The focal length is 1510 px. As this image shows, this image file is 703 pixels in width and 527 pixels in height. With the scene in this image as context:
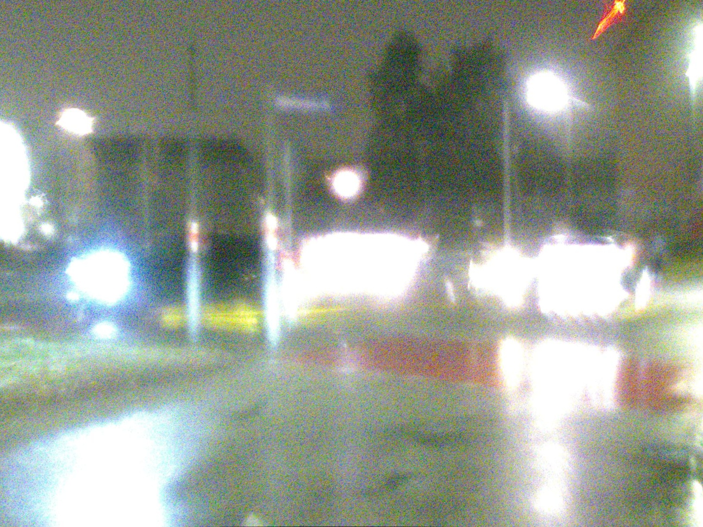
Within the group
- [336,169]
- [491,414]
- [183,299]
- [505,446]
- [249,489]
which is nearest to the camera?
[249,489]

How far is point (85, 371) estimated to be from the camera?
14974mm

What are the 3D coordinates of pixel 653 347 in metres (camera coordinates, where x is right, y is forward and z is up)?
(5.80, 29.07, -1.61)

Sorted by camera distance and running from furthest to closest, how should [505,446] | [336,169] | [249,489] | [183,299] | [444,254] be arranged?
[444,254], [336,169], [183,299], [505,446], [249,489]

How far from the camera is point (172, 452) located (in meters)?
10.4

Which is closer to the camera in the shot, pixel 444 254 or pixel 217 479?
pixel 217 479

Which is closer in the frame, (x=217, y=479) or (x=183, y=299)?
(x=217, y=479)

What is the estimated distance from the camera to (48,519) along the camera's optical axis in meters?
8.10

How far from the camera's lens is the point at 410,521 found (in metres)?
8.08

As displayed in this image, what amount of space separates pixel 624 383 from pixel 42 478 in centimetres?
2058

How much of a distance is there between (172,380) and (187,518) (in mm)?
7334

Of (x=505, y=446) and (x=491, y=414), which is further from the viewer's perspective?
(x=491, y=414)

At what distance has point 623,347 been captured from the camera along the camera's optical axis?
29.0 metres

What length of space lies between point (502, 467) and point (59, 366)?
6488 millimetres

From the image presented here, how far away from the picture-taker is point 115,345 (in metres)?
18.4

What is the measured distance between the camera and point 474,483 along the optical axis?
30.6 feet

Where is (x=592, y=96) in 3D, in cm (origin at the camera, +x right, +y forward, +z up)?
(475, 2969, 326)

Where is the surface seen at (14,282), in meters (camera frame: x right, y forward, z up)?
(-7.52, 33.47, -0.41)

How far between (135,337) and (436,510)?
11646 millimetres

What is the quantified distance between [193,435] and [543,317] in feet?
63.4

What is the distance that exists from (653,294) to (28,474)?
21.4m

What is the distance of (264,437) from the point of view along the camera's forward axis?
11340mm

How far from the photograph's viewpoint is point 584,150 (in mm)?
29326
